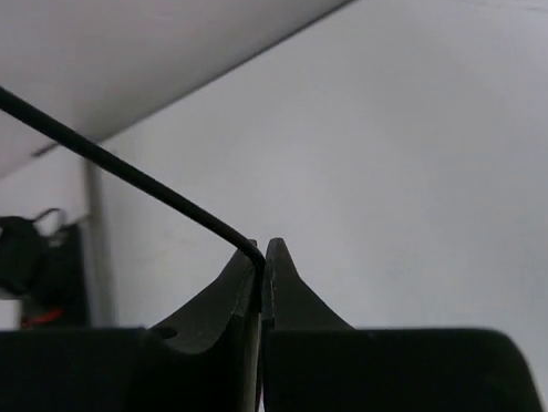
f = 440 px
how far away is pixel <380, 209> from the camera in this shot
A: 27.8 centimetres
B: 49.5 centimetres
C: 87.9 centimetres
B
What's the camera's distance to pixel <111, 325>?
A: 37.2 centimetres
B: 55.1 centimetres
B
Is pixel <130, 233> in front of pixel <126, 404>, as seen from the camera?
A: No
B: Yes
A
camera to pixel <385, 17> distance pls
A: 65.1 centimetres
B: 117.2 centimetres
A
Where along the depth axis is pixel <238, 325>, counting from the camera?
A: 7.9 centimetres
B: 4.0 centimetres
A
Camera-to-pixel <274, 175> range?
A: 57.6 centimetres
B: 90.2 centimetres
A
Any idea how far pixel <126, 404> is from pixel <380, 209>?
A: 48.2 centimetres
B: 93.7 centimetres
A
